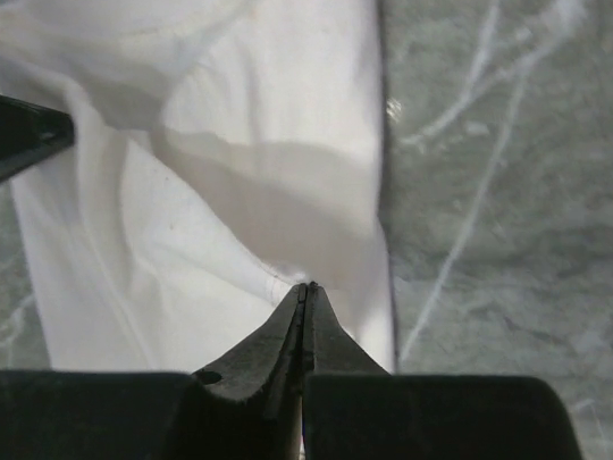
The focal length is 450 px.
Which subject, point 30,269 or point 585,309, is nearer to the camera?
point 585,309

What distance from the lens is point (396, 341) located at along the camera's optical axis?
0.23 m

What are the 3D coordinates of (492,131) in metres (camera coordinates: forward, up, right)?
(0.191, 0.043, 0.080)

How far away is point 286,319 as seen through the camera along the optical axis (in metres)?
0.11

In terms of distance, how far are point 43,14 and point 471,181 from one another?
252 mm

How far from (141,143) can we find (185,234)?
0.06 meters

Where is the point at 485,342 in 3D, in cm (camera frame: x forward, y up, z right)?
(20.9, -5.4, 8.6)

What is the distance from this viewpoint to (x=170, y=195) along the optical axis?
23.9 cm

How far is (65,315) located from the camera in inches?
11.63

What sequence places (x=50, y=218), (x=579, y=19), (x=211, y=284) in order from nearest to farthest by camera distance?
(x=579, y=19)
(x=211, y=284)
(x=50, y=218)

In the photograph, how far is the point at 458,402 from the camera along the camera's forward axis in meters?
0.03

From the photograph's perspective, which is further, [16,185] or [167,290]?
[16,185]

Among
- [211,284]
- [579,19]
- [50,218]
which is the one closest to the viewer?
[579,19]

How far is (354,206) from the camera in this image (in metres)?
0.21

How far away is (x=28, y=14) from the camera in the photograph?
0.26m

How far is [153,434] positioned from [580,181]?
0.20 meters

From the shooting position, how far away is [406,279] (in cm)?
21.7

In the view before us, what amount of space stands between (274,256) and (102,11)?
0.16 meters

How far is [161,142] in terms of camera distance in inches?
9.48

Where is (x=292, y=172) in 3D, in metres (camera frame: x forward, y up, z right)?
(0.220, 0.028, -0.007)

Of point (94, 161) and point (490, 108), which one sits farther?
point (94, 161)

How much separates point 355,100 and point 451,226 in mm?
72

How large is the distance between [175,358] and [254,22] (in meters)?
0.19
